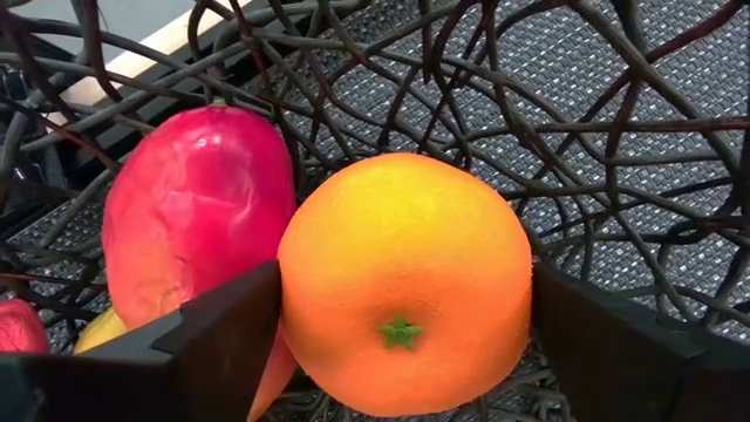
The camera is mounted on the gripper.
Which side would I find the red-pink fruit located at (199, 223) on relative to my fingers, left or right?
Left.

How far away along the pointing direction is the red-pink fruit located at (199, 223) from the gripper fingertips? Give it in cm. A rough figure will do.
1 cm.

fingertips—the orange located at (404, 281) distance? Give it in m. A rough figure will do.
0.02 m.

